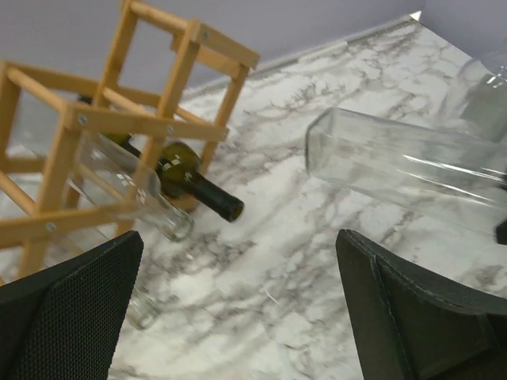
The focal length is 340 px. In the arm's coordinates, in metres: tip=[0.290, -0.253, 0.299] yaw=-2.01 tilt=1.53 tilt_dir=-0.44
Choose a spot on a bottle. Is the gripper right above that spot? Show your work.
Bottle: at (488, 98)
Where the gripper would land: (260, 370)
Error right in the image ≈ 0.285 m
Error up in the image ≈ 0.264 m
Image right, in the arm's axes = (cos(yaw), sin(yaw)) = (cos(-2.01), sin(-2.01)) = (-0.425, -0.905)
Image up, in the arm's axes = (-sin(yaw), cos(yaw)) = (0.905, -0.425)
Move = error right × image right + error up × image up = 0.285 × (-0.425, -0.905) + 0.264 × (0.905, -0.425) = (0.118, -0.370) m
New position = tip + move = (0.290, -0.253) + (0.118, -0.370) = (0.408, -0.623) m
Length of the move = √(0.118² + (-0.370)²) = 0.388 m
Lined up (within 0.02 m)? 0.388 ≥ 0.02, so no
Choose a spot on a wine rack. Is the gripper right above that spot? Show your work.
Wine rack: at (162, 127)
Where the gripper would land: (260, 370)
Error right in the image ≈ -0.096 m
Error up in the image ≈ 0.206 m
Image right, in the arm's axes = (cos(yaw), sin(yaw)) = (cos(-2.01), sin(-2.01)) = (-0.425, -0.905)
Image up, in the arm's axes = (-sin(yaw), cos(yaw)) = (0.905, -0.425)
Move = error right × image right + error up × image up = -0.096 × (-0.425, -0.905) + 0.206 × (0.905, -0.425) = (0.227, -0.001) m
New position = tip + move = (0.290, -0.253) + (0.227, -0.001) = (0.517, -0.254) m
Length of the move = √(0.227² + (-0.001)²) = 0.227 m
Lined up (within 0.02 m)? 0.227 ≥ 0.02, so no
